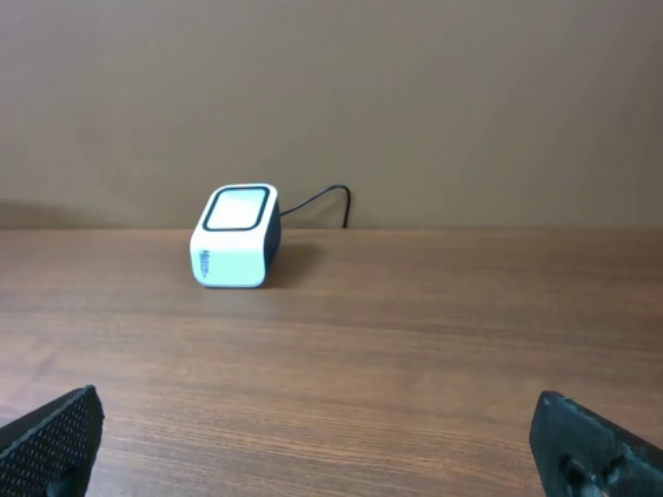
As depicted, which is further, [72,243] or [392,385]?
[72,243]

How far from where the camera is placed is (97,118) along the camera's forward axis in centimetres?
64.6

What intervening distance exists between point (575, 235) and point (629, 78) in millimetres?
187

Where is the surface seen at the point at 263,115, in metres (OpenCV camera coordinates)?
(-0.092, -0.179, 0.598)

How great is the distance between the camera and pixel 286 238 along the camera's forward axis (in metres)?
0.632

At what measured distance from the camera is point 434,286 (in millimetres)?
488

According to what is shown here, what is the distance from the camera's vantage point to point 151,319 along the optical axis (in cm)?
47.1

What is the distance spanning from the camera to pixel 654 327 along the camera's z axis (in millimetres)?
397

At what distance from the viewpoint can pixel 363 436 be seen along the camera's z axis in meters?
0.316

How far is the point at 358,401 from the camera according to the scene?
1.134 ft

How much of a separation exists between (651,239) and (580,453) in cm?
57.5

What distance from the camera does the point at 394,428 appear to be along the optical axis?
320 millimetres

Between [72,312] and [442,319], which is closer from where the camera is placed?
[442,319]

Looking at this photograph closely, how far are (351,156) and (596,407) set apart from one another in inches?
15.73

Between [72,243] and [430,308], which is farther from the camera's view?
[72,243]

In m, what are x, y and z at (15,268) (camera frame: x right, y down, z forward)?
(-0.448, 0.029, 0.616)

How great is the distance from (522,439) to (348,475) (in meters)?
0.120
